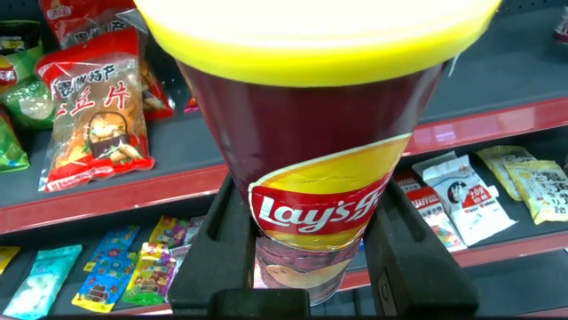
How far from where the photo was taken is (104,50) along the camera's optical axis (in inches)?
18.75

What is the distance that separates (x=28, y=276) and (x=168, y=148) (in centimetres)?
69.3

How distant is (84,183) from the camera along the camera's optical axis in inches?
16.61

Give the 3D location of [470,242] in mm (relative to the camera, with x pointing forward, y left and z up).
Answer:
(676, -437, -183)

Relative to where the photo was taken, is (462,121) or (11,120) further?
(11,120)

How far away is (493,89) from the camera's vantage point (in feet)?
1.34

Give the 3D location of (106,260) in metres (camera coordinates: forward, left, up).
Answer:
(0.779, 0.484, -0.262)

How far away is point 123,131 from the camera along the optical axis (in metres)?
0.42

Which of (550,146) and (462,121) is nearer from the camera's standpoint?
(462,121)

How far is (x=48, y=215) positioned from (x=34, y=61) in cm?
30.3

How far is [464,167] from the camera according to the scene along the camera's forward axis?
0.77 metres

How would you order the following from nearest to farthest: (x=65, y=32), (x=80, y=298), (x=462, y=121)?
(x=462, y=121), (x=65, y=32), (x=80, y=298)

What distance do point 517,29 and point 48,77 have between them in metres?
0.84

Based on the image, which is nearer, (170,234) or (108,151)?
(108,151)

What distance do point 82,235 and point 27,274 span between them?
163mm

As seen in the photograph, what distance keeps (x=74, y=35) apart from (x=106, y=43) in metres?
0.09

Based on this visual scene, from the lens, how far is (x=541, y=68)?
0.43 meters

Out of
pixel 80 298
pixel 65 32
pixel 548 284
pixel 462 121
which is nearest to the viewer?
pixel 462 121

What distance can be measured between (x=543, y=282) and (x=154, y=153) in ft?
4.04

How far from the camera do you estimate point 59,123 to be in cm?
45.0

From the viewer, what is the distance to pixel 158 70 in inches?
23.31

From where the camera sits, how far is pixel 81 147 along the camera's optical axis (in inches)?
16.57

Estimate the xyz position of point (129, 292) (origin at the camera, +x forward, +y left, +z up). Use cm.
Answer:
(70.5, 38.1, -31.6)
